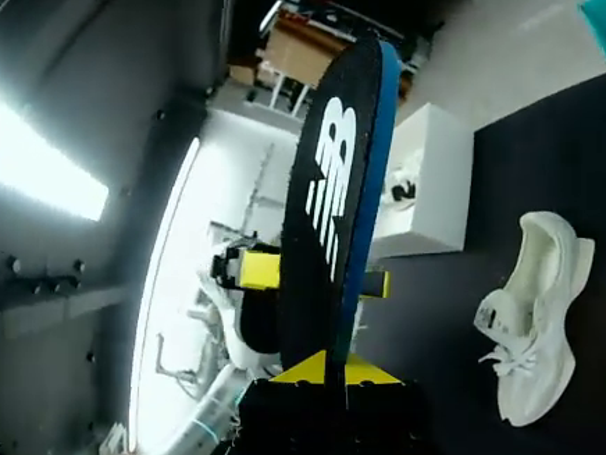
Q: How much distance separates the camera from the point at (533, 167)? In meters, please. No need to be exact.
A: 0.4 m
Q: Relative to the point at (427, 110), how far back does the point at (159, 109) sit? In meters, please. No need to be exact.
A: 3.8 m
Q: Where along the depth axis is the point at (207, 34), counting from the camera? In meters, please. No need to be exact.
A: 3.6 m
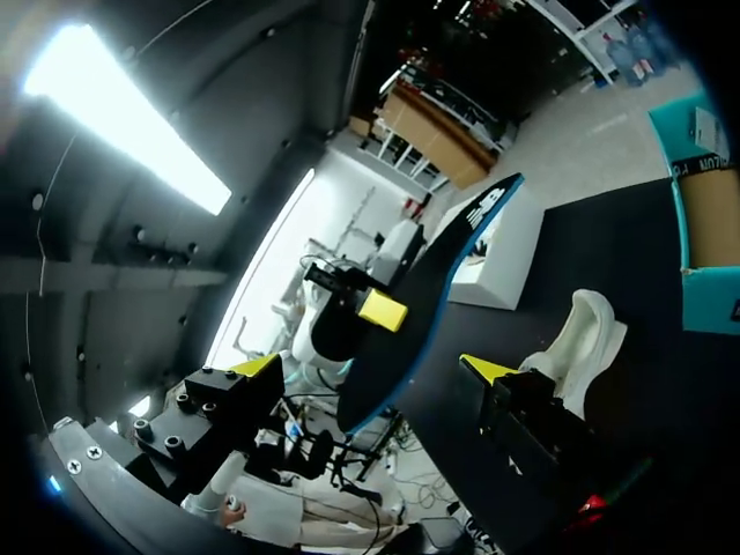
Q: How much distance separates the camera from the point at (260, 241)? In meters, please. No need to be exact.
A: 4.5 m
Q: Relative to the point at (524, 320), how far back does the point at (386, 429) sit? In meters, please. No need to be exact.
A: 1.4 m
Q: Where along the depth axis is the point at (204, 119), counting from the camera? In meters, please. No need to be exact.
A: 2.0 m
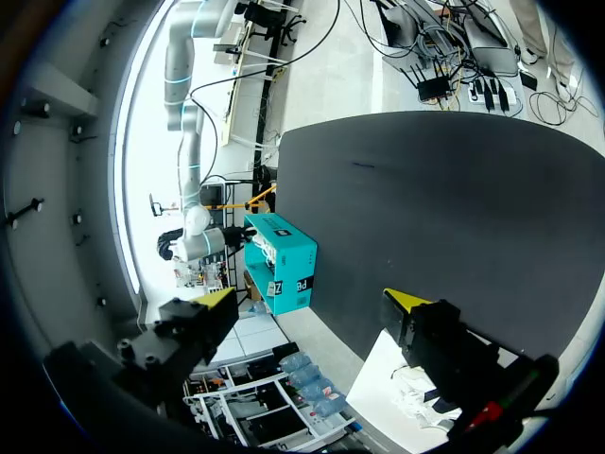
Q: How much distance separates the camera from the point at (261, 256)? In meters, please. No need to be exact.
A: 1.0 m
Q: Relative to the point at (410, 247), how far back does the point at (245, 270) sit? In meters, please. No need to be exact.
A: 3.3 m
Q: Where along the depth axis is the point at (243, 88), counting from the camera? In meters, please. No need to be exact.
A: 2.7 m
